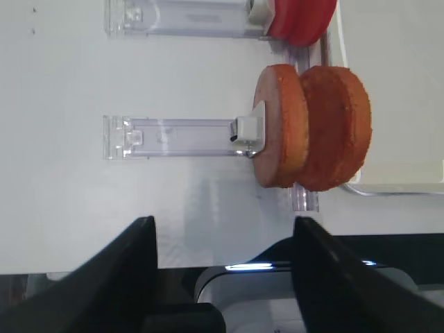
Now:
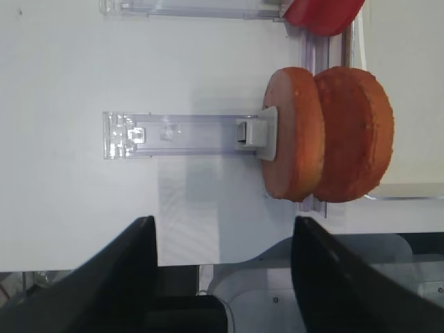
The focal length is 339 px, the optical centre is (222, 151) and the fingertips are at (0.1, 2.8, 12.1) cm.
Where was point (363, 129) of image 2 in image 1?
[343, 110]
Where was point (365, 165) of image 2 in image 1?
[348, 143]
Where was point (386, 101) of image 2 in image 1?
[361, 86]
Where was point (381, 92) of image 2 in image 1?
[356, 79]
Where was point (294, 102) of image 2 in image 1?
[278, 88]
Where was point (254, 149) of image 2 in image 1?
[246, 147]
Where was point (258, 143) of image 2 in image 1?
[249, 136]
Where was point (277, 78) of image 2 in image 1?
[263, 76]
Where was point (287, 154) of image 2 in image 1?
[275, 139]
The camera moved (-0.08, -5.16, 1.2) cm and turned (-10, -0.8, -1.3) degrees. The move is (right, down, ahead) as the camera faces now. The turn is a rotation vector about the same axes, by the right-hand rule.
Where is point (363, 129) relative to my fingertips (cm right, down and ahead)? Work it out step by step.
In image 1: (343, 110)
Lens distortion: small
Corrected for the turn = (343, 110) rotated by (10, 0.8, 1.3) degrees = (355, 51)
Parallax in y = 51 - 129 = -78 px
Pixels from centre = 51 - 151 = -100 px
Depth = (focal length * move down - pixels from centre * move ahead) / parallax = (339 * (-5.16) - (-100) * 1.2) / (-78) = (-1749.24 - (-120)) / (-78) = -1629.24 / (-78) = 20.9 cm
Right of the camera = (x - centre x) * depth / focal length = (363 - 222) * 20.9 / 339 = 8.7 cm
Down from the camera = (y - centre y) * depth / focal length = (129 - 151) * 20.9 / 339 = -1.4 cm
Offset = (right, down, depth) - fingertips = (8.7, -1.4, 20.9) - (0.1, 2.8, 12.1) = (8.6, -4.2, 8.8) cm
Would the fingertips close on that exact spot? no
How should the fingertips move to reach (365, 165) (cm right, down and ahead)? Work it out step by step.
In image 1: (348, 143)
Lens distortion: small
Corrected for the turn = (348, 143) rotated by (10, 0.8, 1.3) degrees = (357, 86)
Parallax in y = 86 - 165 = -79 px
Pixels from centre = 86 - 151 = -65 px
Depth = (focal length * move down - pixels from centre * move ahead) / parallax = (339 * (-5.16) - (-65) * 1.2) / (-79) = (-1749.24 - (-78)) / (-79) = -1671.24 / (-79) = 21.2 cm
Right of the camera = (x - centre x) * depth / focal length = (365 - 222) * 21.2 / 339 = 8.9 cm
Down from the camera = (y - centre y) * depth / focal length = (165 - 151) * 21.2 / 339 = 0.9 cm
Offset = (right, down, depth) - fingertips = (8.9, 0.9, 21.2) - (0.1, 2.8, 12.1) = (8.8, -1.9, 9.1) cm
Would the fingertips close on that exact spot? no
